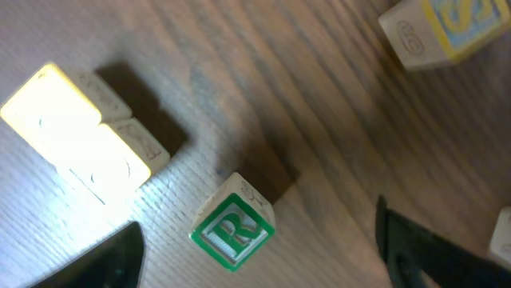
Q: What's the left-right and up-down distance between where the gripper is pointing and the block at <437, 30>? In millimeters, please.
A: 75 to the right / 69 up
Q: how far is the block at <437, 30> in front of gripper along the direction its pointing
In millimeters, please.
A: 42
